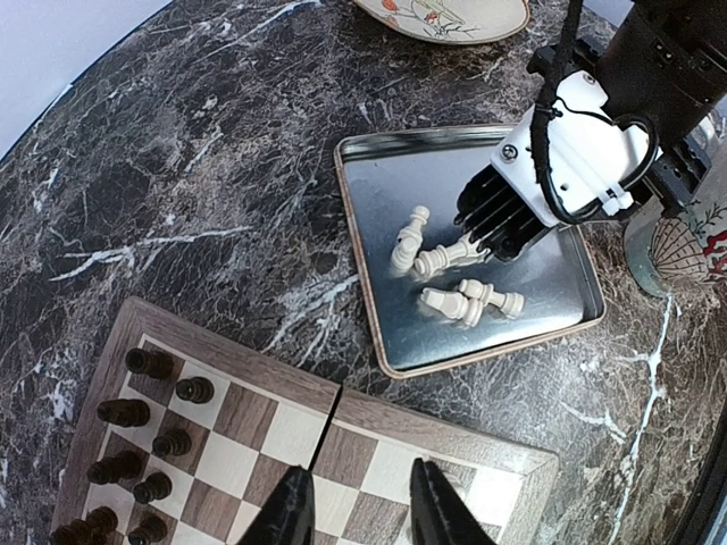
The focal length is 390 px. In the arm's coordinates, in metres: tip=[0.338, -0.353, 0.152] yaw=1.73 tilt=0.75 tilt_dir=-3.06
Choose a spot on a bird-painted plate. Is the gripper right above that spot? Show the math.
Bird-painted plate: pixel (443, 22)
Where the gripper would land: (348, 440)
Offset right in the image ≈ 0.098 m
Offset up in the image ≈ 0.358 m
Image right, in the arm's axes = (cos(yaw), sin(yaw)) = (cos(1.73), sin(1.73)) = (-0.159, 0.987)
Image up, in the arm's axes = (-sin(yaw), cos(yaw)) = (-0.987, -0.159)
Move = offset right × image right + offset up × image up = 0.098 × (-0.159, 0.987) + 0.358 × (-0.987, -0.159) = (-0.369, 0.040) m
Target = tip + move = (0.338, -0.353) + (-0.369, 0.040) = (-0.031, -0.313) m
Length of the move = √((-0.369)² + 0.040²) = 0.371 m
Lined up (within 0.02 m)? 0.371 ≥ 0.02, so no
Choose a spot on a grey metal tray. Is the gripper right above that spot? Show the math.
Grey metal tray: pixel (392, 173)
Where the gripper would land: (348, 440)
Offset right in the image ≈ 0.035 m
Offset up in the image ≈ 0.179 m
Image right, in the arm's axes = (cos(yaw), sin(yaw)) = (cos(1.73), sin(1.73)) = (-0.159, 0.987)
Image up, in the arm's axes = (-sin(yaw), cos(yaw)) = (-0.987, -0.159)
Move = offset right × image right + offset up × image up = 0.035 × (-0.159, 0.987) + 0.179 × (-0.987, -0.159) = (-0.182, 0.006) m
Target = tip + move = (0.338, -0.353) + (-0.182, 0.006) = (0.156, -0.347) m
Length of the move = √((-0.182)² + 0.006²) = 0.182 m
Lined up (within 0.02 m)? 0.182 ≥ 0.02, so no
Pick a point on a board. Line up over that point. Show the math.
Board: pixel (274, 417)
Where the gripper would land: (348, 440)
Offset right in the image ≈ -0.040 m
Offset up in the image ≈ 0.012 m
Image right, in the arm's axes = (cos(yaw), sin(yaw)) = (cos(1.73), sin(1.73)) = (-0.159, 0.987)
Image up, in the arm's axes = (-sin(yaw), cos(yaw)) = (-0.987, -0.159)
Move = offset right × image right + offset up × image up = -0.040 × (-0.159, 0.987) + 0.012 × (-0.987, -0.159) = (-0.005, -0.041) m
Target = tip + move = (0.338, -0.353) + (-0.005, -0.041) = (0.333, -0.394) m
Length of the move = √((-0.005)² + (-0.041)²) = 0.041 m
Lined up before moving (within 0.02 m)? 0.041 ≥ 0.02, so no
